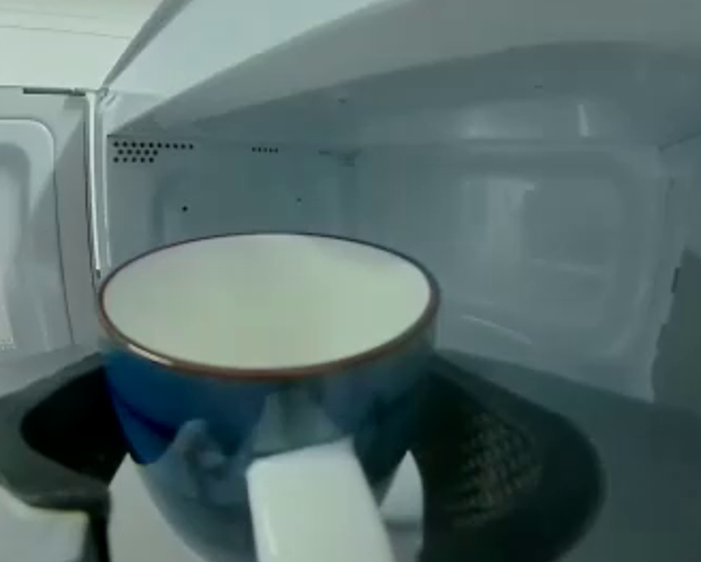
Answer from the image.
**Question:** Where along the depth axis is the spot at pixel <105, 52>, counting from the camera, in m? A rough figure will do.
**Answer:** 1.79

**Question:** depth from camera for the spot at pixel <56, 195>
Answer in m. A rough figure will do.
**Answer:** 0.15

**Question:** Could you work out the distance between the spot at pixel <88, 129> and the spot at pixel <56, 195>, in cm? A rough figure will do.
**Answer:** 5

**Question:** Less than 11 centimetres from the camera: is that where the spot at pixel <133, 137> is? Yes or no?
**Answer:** No

